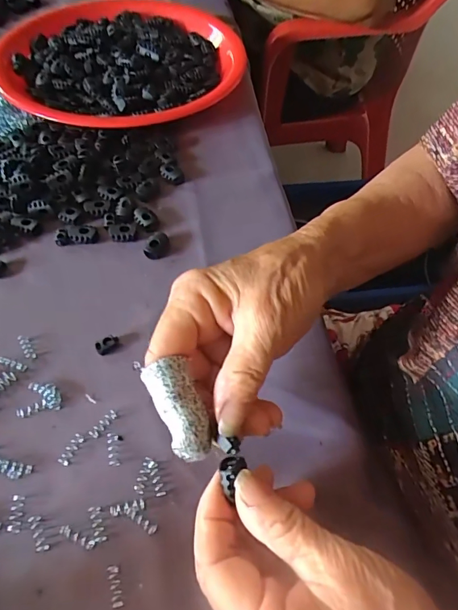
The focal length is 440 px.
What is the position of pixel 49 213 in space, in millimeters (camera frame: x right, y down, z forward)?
(-145, -75, 357)

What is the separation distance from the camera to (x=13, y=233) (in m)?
0.352

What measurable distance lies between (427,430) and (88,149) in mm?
348

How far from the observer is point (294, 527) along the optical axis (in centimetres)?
18.9

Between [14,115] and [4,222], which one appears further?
[14,115]

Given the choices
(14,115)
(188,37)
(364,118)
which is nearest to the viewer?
(14,115)

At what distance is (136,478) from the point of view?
251 mm

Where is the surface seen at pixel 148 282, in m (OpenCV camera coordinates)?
(-0.061, -0.017, 0.333)

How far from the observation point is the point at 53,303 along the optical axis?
1.057 ft

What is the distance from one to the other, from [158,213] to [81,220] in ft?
0.205

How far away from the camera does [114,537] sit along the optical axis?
0.781 feet

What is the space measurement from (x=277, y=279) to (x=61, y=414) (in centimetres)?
16.2

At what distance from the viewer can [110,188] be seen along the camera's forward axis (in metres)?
0.372

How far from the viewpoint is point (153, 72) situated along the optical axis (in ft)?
1.468

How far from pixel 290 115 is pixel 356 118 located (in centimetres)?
12.6

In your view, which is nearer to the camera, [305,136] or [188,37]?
[188,37]

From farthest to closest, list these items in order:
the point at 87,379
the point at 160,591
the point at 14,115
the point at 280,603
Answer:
the point at 14,115
the point at 87,379
the point at 160,591
the point at 280,603

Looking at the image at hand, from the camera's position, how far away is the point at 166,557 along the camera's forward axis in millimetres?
234

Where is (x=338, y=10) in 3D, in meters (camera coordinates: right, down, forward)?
(0.138, -0.373, 0.535)

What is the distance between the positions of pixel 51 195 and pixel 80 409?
187mm

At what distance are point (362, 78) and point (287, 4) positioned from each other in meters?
0.191

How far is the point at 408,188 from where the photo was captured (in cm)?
29.5
